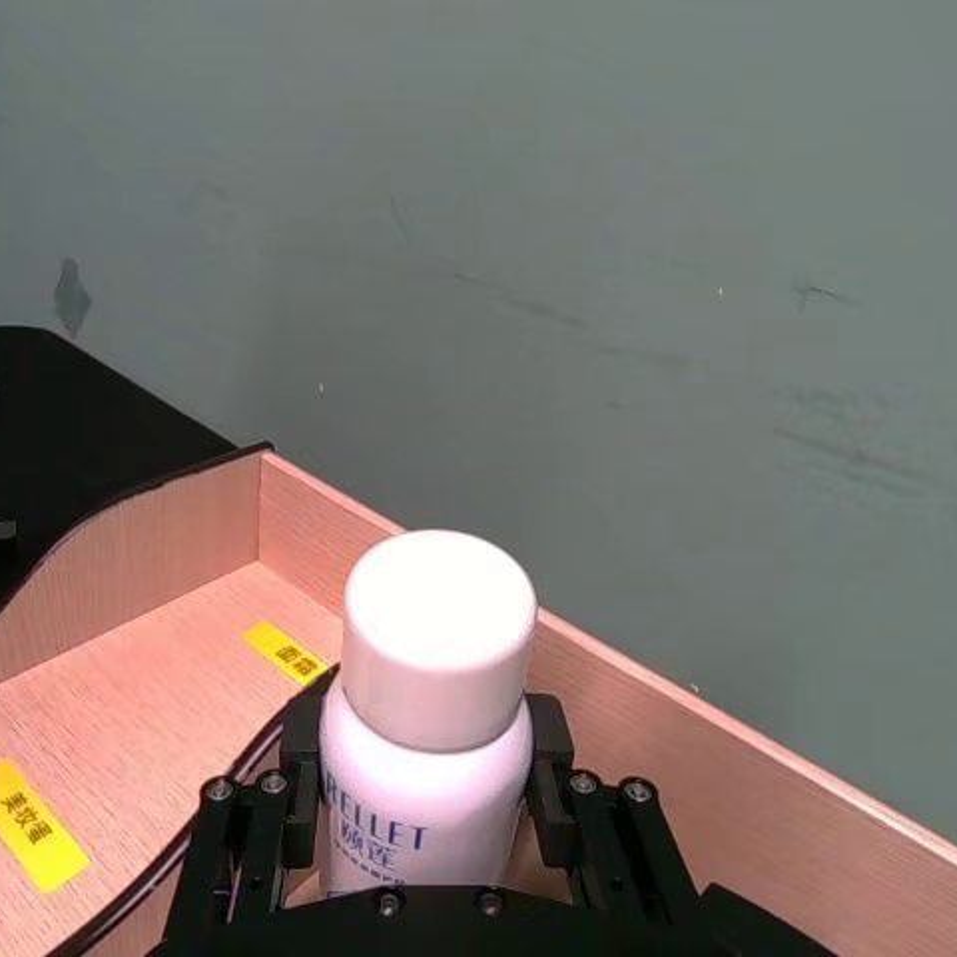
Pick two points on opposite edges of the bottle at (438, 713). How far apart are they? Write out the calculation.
Actual size ≈ 3.8 cm
Opposite edges: (324, 710), (529, 716)
Size in pixels = √((529 - 324)² + (716 - 710)²) = 205 px
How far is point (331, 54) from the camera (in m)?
0.44
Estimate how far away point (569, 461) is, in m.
0.41
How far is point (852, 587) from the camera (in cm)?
33.6
